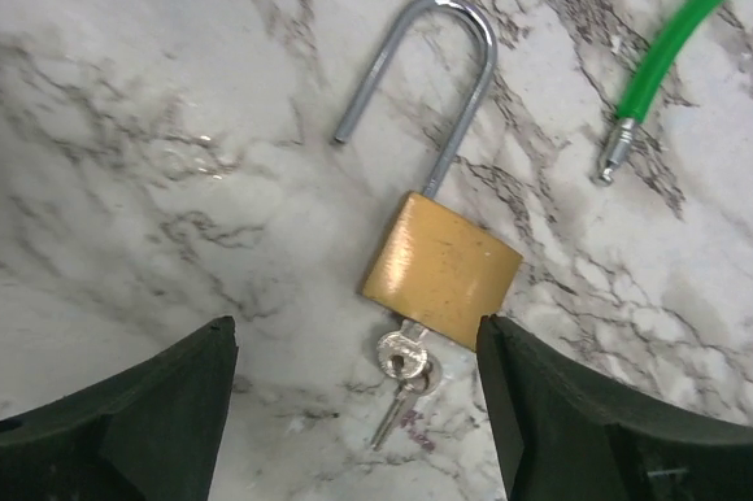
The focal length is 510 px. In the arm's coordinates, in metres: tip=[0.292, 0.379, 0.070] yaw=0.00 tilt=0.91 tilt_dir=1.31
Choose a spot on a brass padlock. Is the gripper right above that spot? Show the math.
Brass padlock: pixel (443, 273)
Where the gripper would land: (325, 313)
Offset right in the picture ≈ 0.043 m
Offset up in the picture ≈ 0.015 m
Picture right, in the arm's axes = (cos(yaw), sin(yaw)) = (cos(0.00), sin(0.00)) = (1.000, 0.000)
Picture up, in the arm's axes = (-sin(yaw), cos(yaw)) = (0.000, 1.000)
Move = offset right × picture right + offset up × picture up = 0.043 × (1.000, 0.000) + 0.015 × (0.000, 1.000) = (0.043, 0.015) m
New position = tip + move = (0.292, 0.379) + (0.043, 0.015) = (0.335, 0.394) m
Length of the move = √(0.043² + 0.015²) = 0.046 m
Lined up (within 0.02 m)? 0.046 ≥ 0.02, so no
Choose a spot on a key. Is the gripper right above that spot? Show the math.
Key: pixel (419, 386)
Where the gripper would land: (325, 313)
Offset right in the picture ≈ 0.040 m
Offset up in the picture ≈ -0.032 m
Picture right, in the arm's axes = (cos(yaw), sin(yaw)) = (cos(0.00), sin(0.00)) = (1.000, 0.000)
Picture up, in the arm's axes = (-sin(yaw), cos(yaw)) = (0.000, 1.000)
Move = offset right × picture right + offset up × picture up = 0.040 × (1.000, 0.000) + (-0.032) × (0.000, 1.000) = (0.040, -0.032) m
New position = tip + move = (0.292, 0.379) + (0.040, -0.032) = (0.332, 0.347) m
Length of the move = √(0.040² + (-0.032)²) = 0.051 m
Lined up (within 0.02 m)? 0.051 ≥ 0.02, so no
